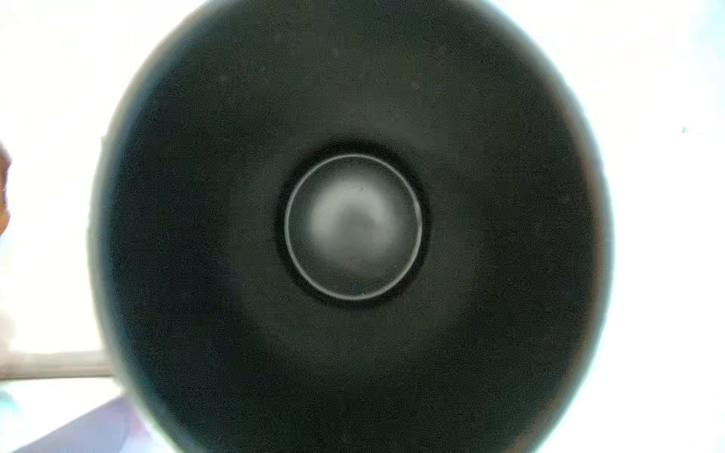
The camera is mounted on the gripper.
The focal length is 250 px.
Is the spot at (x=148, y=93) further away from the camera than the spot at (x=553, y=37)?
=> No.
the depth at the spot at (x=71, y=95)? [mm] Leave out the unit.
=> 253
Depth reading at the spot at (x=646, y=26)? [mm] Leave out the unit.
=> 213
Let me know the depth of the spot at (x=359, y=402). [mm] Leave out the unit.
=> 69
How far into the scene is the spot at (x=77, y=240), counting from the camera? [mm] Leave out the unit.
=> 239
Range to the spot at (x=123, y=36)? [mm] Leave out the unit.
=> 253
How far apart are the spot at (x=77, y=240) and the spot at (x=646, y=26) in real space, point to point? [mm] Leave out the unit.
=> 535
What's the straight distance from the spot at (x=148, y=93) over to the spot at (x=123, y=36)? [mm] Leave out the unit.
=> 310
